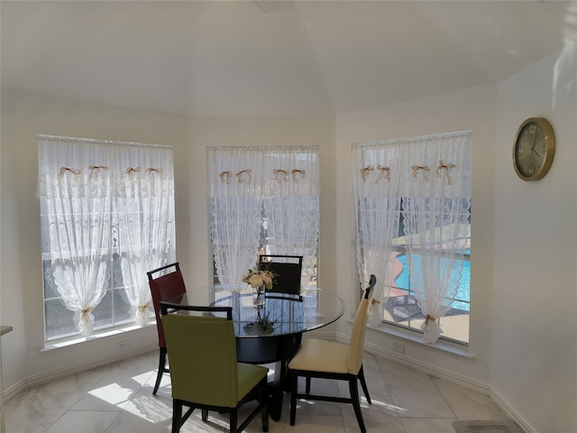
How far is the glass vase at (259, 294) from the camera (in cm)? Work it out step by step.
Endpoints: (261, 285), (260, 308)
True span ≈ 18.3 cm
Span in the image = √((261 − 260)² + (308 − 285)²) = 23 px
Focal length ≈ 360 px
Distance = focal length × true span / span in the image = 360 × 18.3 / 23 = 286.4 cm
